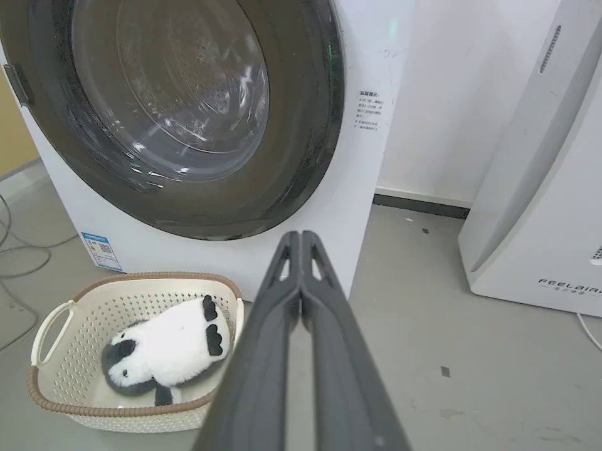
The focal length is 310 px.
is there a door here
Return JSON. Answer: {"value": true}
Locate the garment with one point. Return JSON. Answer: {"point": null}
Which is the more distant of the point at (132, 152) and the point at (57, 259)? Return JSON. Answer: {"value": "point at (57, 259)"}
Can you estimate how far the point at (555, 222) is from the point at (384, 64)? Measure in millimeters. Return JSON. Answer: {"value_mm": 485}
